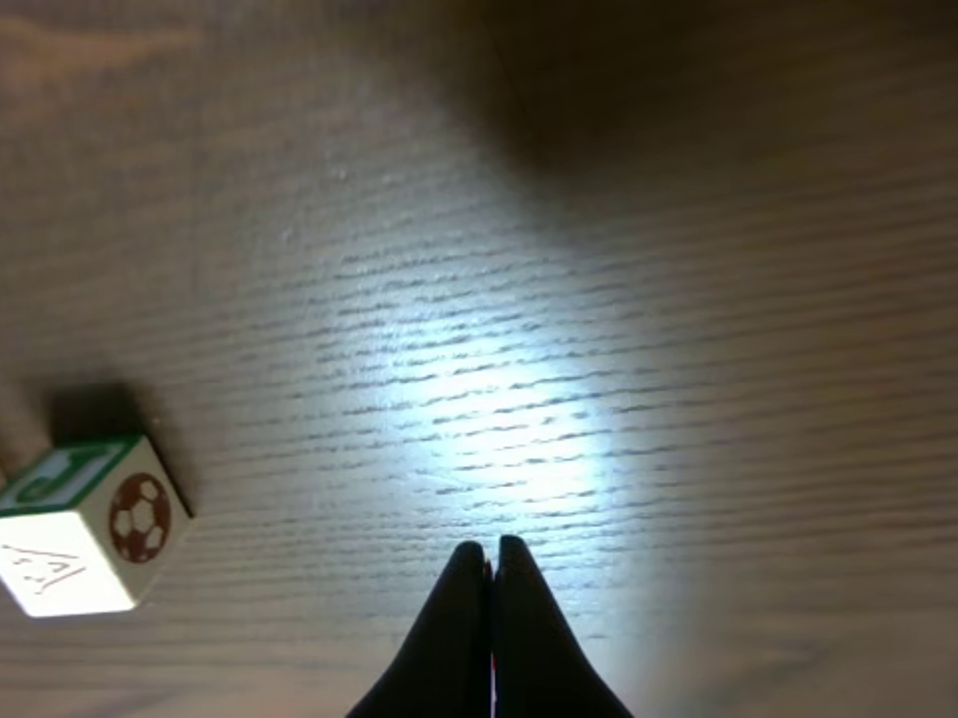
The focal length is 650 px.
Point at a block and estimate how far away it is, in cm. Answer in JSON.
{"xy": [78, 531], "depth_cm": 13.8}
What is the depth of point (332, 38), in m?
0.116
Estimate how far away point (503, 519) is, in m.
0.164
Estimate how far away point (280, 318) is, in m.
0.143
